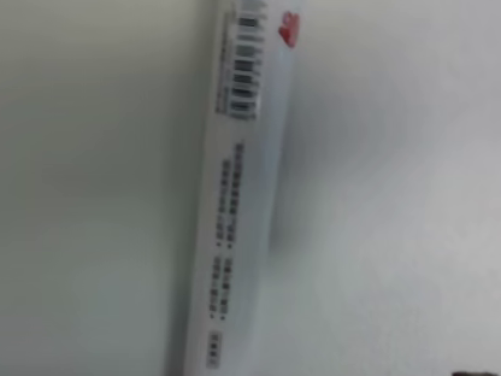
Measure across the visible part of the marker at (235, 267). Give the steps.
Real span ≈ 1.4 cm
Opposite edges: (195, 263), (261, 270)
Apparent span = √((261 - 195)² + (270 - 263)²) = 66 px
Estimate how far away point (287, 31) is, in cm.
13.6
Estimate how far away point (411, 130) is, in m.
0.16
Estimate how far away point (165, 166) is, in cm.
16.0
